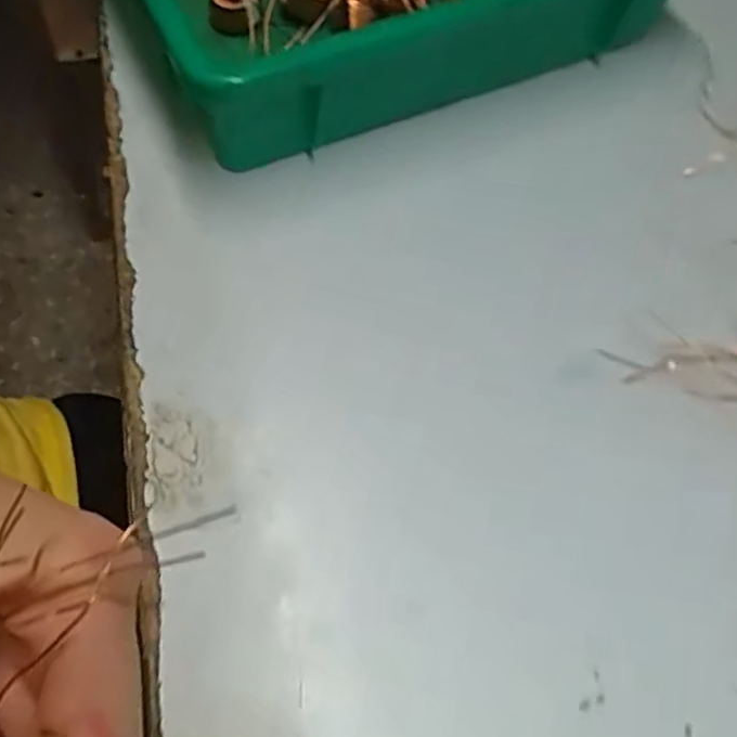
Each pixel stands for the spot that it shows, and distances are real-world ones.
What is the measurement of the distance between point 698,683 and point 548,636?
0.041 m

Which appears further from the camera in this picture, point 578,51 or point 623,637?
point 578,51

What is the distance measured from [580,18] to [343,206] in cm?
11.9

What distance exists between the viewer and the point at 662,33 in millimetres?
373

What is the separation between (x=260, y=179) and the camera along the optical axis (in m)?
0.313

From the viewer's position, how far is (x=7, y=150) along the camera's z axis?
1592 mm

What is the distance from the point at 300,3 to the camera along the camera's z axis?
13.61 inches

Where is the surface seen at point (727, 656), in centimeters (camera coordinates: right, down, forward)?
(10.1, 8.2, 24.0)

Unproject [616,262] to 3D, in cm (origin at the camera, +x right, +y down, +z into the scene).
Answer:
(9.5, -4.3, 31.3)

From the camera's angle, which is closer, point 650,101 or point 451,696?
point 451,696

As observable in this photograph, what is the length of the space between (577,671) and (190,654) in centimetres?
11.3

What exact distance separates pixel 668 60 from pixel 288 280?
0.212 m

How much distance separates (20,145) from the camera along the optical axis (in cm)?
157.9

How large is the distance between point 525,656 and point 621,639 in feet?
0.093

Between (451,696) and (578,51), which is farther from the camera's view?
(578,51)

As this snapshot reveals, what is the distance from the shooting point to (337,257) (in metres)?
0.306

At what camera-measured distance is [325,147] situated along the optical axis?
321mm

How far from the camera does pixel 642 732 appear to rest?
0.229 metres

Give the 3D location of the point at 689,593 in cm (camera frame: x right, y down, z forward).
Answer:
(9.4, 6.7, 24.8)

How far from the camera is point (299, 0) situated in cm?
34.6
